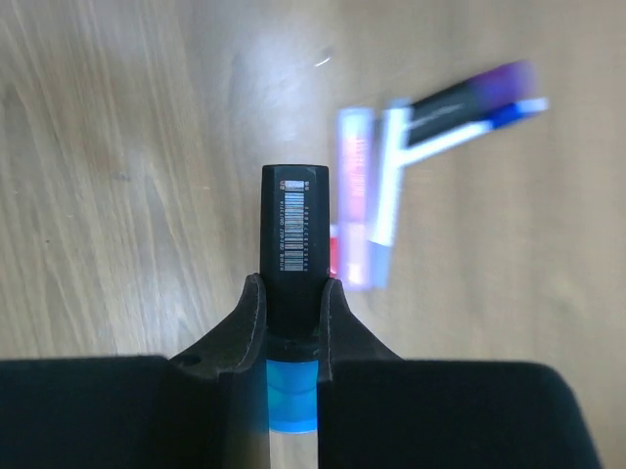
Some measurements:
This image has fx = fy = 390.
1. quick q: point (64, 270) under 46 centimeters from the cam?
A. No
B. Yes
B
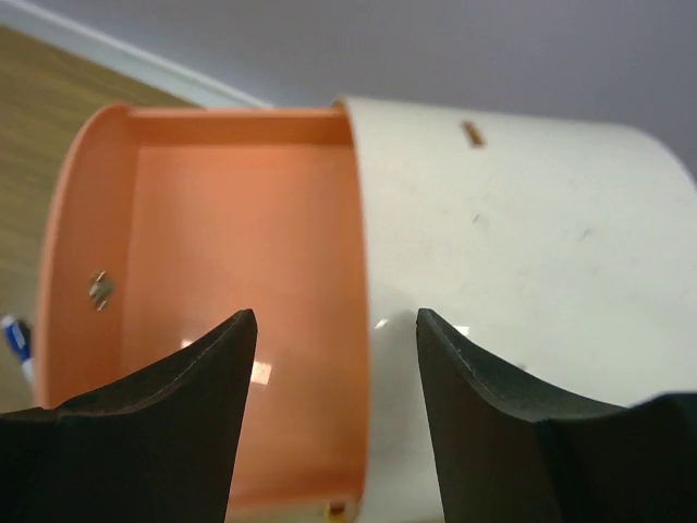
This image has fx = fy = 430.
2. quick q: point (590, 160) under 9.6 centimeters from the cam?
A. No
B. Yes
A
